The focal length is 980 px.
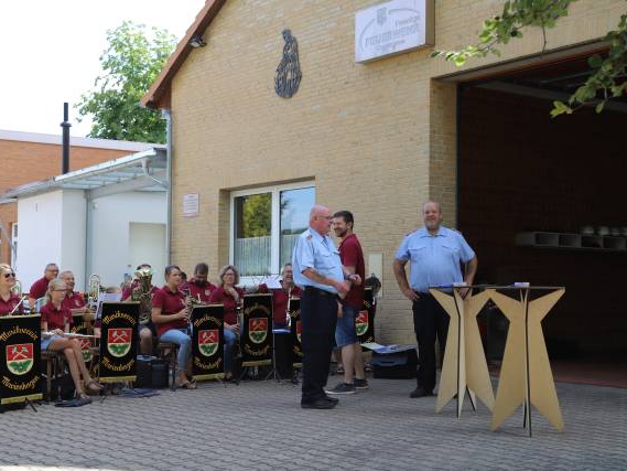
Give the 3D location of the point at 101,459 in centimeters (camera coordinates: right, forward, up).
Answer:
(-155, 716, -164)

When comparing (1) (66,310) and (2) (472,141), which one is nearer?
(1) (66,310)

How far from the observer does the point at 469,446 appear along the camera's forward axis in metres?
7.57

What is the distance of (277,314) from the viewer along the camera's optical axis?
43.8 feet

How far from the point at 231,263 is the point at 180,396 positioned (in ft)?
22.4

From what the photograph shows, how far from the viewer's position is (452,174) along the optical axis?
1351 cm

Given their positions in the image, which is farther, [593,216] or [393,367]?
[593,216]

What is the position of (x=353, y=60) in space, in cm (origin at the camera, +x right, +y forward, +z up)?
(60, 1474, 264)

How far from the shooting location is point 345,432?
323 inches

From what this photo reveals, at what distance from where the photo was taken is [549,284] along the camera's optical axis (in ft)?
55.5

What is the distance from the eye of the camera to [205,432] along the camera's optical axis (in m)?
8.36

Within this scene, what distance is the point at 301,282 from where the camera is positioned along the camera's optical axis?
381 inches

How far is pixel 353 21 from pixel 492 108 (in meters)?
2.75

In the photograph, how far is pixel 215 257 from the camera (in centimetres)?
1764

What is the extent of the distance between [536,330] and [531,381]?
0.42m

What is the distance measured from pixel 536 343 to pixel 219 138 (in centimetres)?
1040

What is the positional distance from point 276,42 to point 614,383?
7.96m

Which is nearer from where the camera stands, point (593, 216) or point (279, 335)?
point (279, 335)

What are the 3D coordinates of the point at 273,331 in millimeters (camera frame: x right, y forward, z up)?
(-514, 12663, -1243)

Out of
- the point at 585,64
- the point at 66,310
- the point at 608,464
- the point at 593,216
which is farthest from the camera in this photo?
the point at 593,216

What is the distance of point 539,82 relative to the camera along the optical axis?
15.8 metres

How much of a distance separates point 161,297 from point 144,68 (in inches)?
1550

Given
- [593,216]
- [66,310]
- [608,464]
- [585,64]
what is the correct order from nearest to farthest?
[608,464]
[66,310]
[585,64]
[593,216]
